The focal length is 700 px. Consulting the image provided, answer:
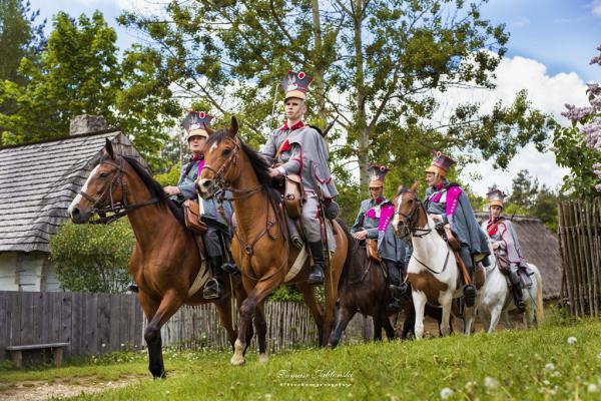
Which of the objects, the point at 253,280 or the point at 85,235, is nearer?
the point at 253,280

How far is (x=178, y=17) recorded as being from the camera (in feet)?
77.6

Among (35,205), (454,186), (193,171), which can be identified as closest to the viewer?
(193,171)

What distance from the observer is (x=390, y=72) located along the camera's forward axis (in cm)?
2278

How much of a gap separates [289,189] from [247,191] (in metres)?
0.62

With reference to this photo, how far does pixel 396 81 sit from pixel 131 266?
601 inches

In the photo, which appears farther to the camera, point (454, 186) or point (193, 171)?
point (454, 186)

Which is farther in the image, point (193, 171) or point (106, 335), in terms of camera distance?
point (106, 335)

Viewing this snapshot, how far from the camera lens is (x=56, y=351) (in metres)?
16.2

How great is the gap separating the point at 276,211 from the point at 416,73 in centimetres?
1549

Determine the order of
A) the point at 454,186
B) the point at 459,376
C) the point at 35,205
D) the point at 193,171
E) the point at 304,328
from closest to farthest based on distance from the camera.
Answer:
the point at 459,376 < the point at 193,171 < the point at 454,186 < the point at 304,328 < the point at 35,205

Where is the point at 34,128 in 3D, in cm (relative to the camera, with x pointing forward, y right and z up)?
(3553, -1355, 365)

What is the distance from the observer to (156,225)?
9.00m

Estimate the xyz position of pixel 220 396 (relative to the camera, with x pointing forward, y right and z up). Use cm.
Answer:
(587, -67, -165)

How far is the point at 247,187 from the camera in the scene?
27.2ft

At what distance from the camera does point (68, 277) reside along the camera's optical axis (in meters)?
19.2

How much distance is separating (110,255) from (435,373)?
14.4 m

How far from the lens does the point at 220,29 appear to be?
23438mm

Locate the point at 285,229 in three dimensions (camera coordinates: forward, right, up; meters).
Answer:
(8.55, -0.18, -0.35)

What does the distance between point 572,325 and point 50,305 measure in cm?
1157

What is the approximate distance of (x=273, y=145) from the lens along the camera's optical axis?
9.47 meters

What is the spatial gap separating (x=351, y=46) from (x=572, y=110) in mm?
11361

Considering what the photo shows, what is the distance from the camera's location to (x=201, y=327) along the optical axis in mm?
17922
